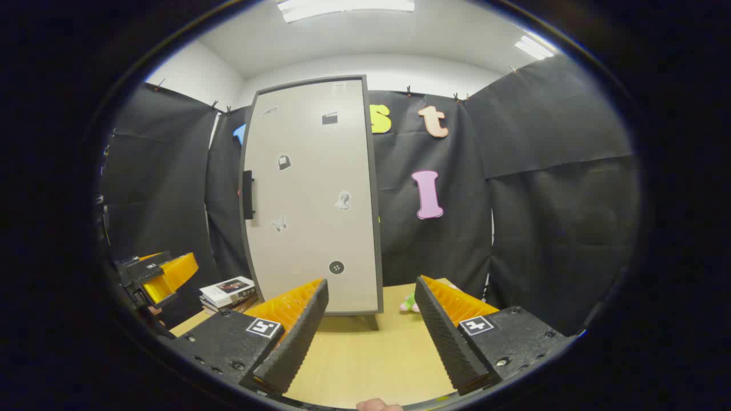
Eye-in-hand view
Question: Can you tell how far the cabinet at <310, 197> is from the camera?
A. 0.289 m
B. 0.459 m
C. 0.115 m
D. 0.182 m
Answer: B.

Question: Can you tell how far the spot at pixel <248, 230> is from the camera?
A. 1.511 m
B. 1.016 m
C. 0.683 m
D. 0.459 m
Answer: D.

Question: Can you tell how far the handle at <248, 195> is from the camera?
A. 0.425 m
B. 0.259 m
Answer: A.

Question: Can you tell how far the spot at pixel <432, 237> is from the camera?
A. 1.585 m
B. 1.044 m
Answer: B.

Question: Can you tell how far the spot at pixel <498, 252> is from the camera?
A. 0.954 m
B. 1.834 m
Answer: A.

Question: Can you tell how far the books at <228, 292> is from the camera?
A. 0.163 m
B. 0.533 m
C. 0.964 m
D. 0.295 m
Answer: B.

